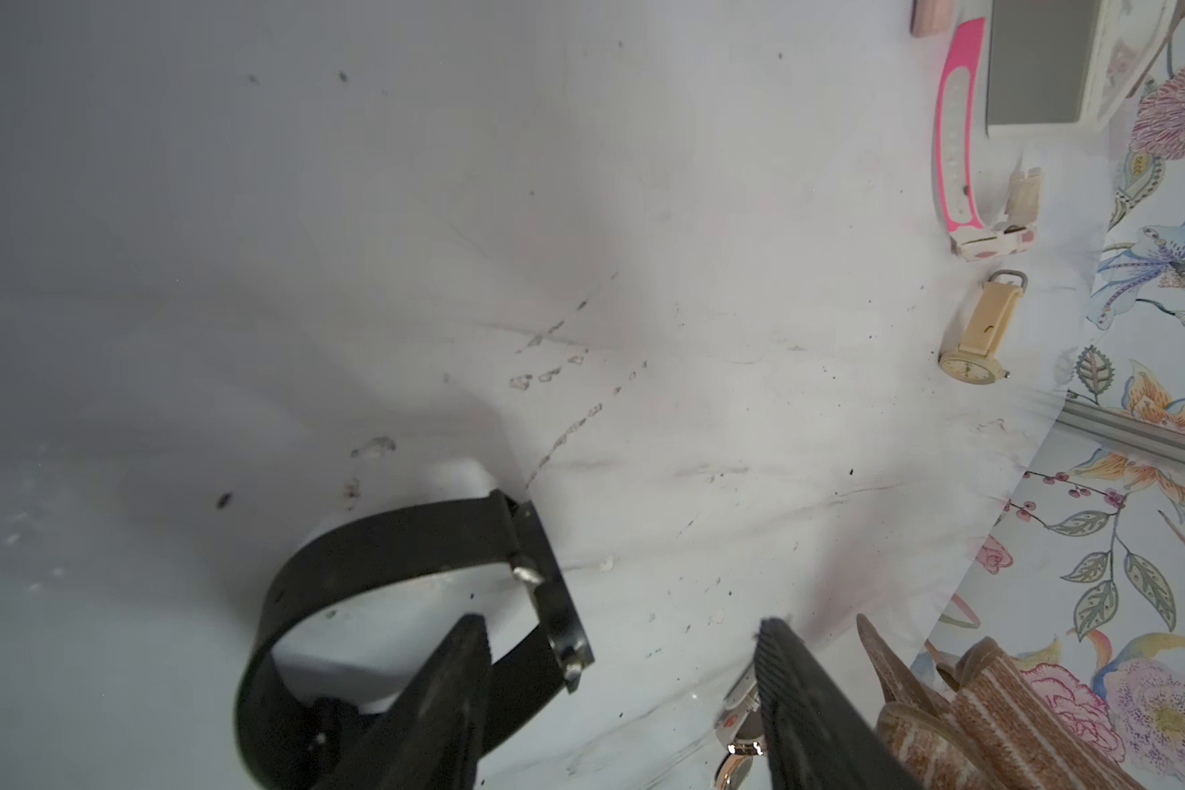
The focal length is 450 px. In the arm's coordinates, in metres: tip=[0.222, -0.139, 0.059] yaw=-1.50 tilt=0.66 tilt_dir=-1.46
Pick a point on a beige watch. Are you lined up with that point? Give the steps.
Beige watch: at (971, 364)
Going straight down, the gripper lands at: (535, 520)
Error right in the image ~ 0.273 m
Error up in the image ~ -0.015 m, ignoring height (the point only appears above the landing spot because of the viewpoint)
Image right, in the arm's axes = (cos(yaw), sin(yaw)) = (cos(-1.50), sin(-1.50)) = (0.071, -0.997)
Image up, in the arm's axes = (-sin(yaw), cos(yaw)) = (0.997, 0.071)
Move = error right * image right + error up * image up = 0.273 * (0.071, -0.997) + (-0.015) * (0.997, 0.071) = (0.004, -0.273) m
Target = tip + move = (0.222, -0.139) + (0.004, -0.273) = (0.226, -0.412) m
Length of the move = sqrt(0.004**2 + (-0.273)**2) = 0.273 m
Lined up (within 0.02 m)? 0.273 >= 0.02, so no
